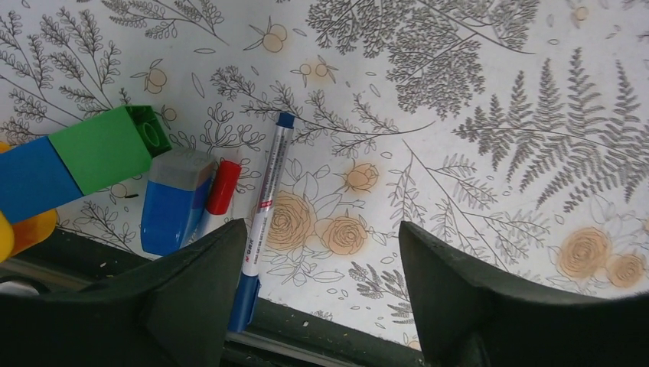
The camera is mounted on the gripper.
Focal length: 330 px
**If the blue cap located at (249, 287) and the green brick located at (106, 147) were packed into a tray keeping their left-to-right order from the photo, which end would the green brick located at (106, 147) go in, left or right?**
left

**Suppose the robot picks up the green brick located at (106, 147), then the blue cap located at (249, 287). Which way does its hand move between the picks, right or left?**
right

